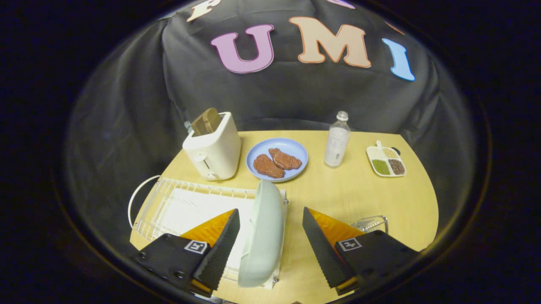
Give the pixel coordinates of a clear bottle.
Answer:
(337, 141)

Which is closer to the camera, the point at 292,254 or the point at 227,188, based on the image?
the point at 292,254

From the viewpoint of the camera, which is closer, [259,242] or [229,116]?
[259,242]

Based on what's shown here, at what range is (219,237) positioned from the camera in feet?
0.269

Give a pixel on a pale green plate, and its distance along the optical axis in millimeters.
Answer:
(263, 234), 95 millimeters

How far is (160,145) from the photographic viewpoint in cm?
61.1

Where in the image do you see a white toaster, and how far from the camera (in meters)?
(213,147), 0.335 meters

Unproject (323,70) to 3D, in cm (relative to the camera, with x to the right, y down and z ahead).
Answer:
(21.6, -44.2, 46.4)

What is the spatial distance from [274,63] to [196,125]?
454 mm

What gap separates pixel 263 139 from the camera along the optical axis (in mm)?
582

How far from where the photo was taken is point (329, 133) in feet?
1.160

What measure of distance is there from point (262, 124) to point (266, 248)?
2.422ft

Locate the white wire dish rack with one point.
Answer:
(177, 202)

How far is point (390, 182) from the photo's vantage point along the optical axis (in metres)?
0.321

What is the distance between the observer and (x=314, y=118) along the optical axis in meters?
0.670

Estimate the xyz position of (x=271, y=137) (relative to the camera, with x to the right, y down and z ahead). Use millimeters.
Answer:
(-10, -96, 583)

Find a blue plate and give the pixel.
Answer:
(258,151)

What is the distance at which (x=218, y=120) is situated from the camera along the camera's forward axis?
425 mm

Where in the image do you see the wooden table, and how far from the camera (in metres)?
(359, 194), 0.320 metres

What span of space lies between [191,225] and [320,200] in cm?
35.7

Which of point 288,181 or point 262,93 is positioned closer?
point 288,181

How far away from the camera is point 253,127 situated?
788 millimetres

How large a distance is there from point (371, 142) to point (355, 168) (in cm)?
20.5
